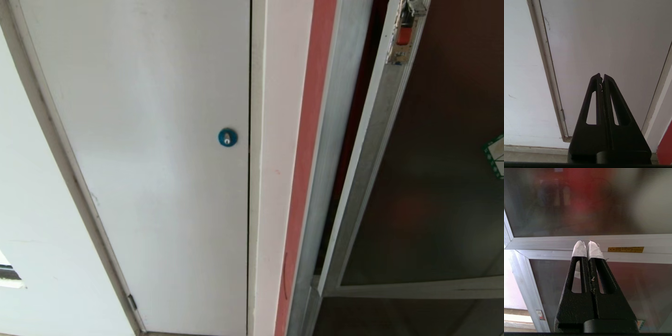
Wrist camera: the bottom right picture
Question: is the camera less than 0.3 meters away from the small yellow label at pixel (625, 249)
(yes/no)
Answer: No.

Question: Between point (549, 206) and point (634, 295), which is nearer the lens?
Answer: Point (549, 206).

Question: I want the one farther from the camera, point (637, 270) or point (581, 222).
Answer: Point (637, 270).

